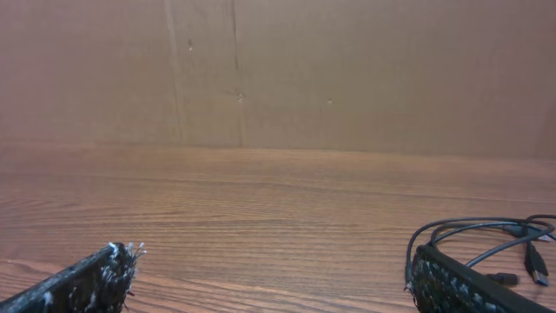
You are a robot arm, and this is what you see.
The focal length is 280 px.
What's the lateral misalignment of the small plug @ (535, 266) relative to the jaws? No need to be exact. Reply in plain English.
The left-right offset of the small plug @ (535, 266) with respect to the end effector is 29 cm right.
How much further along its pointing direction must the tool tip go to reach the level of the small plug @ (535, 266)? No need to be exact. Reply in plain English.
To be level with the small plug @ (535, 266), the gripper must still advance 16 cm.
